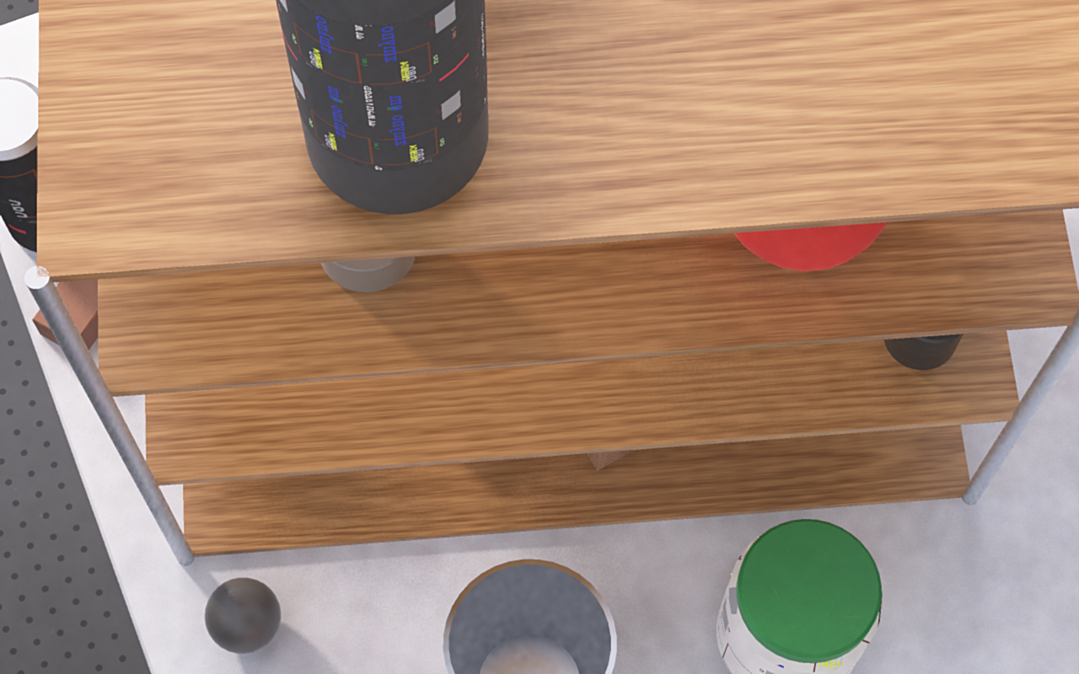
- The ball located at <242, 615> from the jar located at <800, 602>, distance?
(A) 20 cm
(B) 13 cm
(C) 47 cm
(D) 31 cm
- (D) 31 cm
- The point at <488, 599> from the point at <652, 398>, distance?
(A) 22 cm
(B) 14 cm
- (B) 14 cm
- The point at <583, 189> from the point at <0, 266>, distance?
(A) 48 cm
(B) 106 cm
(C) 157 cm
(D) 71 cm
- (C) 157 cm
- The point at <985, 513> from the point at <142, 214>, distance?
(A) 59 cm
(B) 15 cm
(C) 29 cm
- (A) 59 cm
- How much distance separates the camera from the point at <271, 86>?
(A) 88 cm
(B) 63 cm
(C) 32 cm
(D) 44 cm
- (A) 88 cm
